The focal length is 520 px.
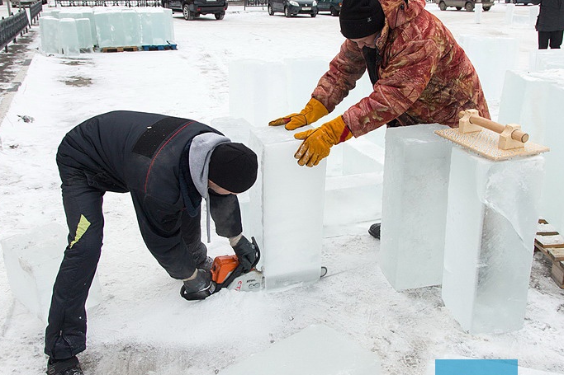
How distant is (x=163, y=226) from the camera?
2.36 meters

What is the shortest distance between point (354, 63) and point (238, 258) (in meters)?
1.30

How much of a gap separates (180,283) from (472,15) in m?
22.3

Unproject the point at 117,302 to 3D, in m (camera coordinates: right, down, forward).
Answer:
(-0.87, 0.61, 2.83)

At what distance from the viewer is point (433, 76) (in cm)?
265

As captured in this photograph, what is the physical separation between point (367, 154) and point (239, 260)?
1532 mm

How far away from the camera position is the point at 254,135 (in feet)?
8.89

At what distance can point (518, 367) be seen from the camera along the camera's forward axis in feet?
7.15

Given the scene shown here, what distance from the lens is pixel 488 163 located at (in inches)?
84.7

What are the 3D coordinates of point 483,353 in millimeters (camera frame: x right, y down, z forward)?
(921, 757, 2346)

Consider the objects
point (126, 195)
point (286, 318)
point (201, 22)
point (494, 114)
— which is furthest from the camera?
point (201, 22)

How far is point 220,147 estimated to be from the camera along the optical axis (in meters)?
2.08

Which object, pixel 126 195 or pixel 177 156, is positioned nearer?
pixel 177 156

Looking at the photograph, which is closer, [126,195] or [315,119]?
[315,119]

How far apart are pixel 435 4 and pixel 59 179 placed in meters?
28.1

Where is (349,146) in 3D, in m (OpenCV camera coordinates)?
(0.54, -0.33, 4.10)

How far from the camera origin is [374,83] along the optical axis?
282cm

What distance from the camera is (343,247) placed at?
11.0ft

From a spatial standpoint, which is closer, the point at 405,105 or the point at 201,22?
the point at 405,105

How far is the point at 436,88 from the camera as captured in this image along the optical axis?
2.68 meters

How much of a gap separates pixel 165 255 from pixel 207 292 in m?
0.38

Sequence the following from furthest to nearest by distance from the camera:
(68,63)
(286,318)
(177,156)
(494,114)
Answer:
(68,63)
(494,114)
(286,318)
(177,156)

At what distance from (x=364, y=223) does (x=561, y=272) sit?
1322mm
